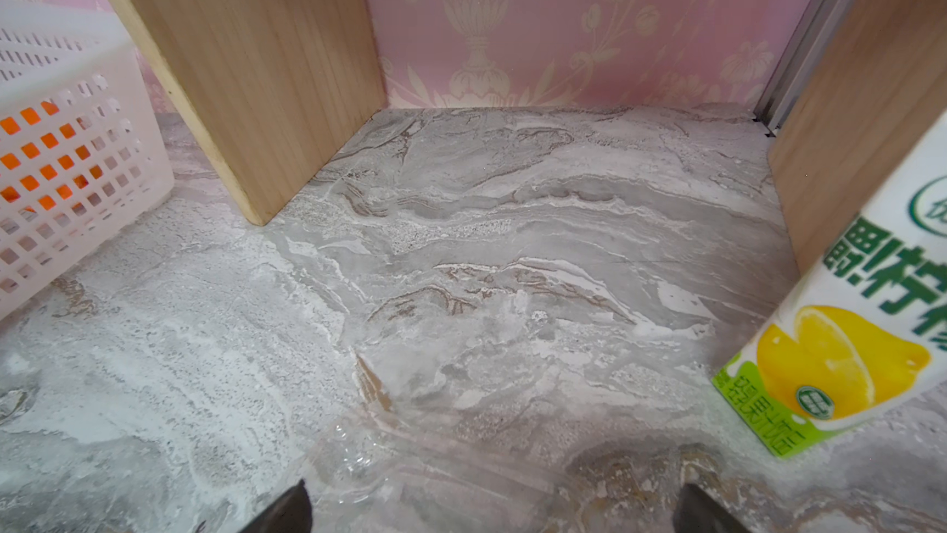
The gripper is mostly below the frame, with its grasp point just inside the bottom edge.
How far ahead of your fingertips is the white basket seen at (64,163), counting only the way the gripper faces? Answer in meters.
Moving straight along its axis, the tool tip reaches the level of the white basket seen at (64,163) after 0.167 meters.

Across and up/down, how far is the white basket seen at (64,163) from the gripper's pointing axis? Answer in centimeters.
The in-plane displacement from the gripper axis to the white basket seen at (64,163) amounts to 25.7 centimeters to the left and 5.5 centimeters up.

